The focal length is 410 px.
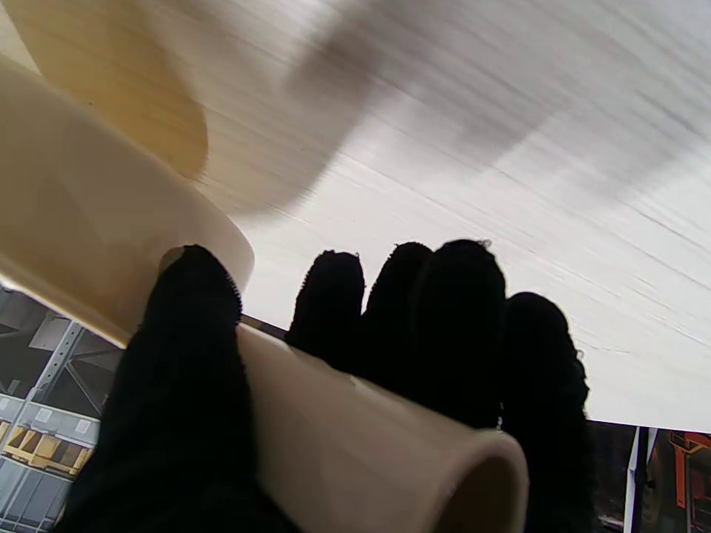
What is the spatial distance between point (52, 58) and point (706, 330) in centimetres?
35.7

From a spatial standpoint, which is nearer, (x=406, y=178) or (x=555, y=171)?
(x=555, y=171)

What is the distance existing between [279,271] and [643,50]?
0.327m

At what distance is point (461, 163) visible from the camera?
159 mm

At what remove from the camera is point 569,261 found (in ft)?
0.644

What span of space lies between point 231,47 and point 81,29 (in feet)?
0.230

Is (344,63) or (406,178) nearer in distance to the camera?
(344,63)

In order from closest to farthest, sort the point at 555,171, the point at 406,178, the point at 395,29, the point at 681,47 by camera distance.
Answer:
the point at 681,47
the point at 395,29
the point at 555,171
the point at 406,178

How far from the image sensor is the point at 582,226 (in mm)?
167

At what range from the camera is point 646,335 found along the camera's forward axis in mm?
242

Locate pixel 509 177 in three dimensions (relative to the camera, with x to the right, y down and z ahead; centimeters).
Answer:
(6.1, -3.5, 15.6)

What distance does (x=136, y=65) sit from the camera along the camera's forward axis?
0.576 feet

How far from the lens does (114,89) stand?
19.8cm

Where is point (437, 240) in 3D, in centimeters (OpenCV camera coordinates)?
(4.6, -1.4, 22.5)

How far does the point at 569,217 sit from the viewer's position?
0.542 feet

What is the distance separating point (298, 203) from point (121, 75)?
0.333 ft

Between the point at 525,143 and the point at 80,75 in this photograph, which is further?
the point at 80,75

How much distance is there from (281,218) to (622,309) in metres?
0.215

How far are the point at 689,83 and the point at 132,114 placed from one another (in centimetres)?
23.2

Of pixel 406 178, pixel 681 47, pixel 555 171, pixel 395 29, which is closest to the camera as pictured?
pixel 681 47

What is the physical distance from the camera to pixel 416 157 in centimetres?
16.5

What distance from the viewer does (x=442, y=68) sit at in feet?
0.403

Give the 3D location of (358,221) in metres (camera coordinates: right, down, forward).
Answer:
(0.002, -0.026, 0.238)
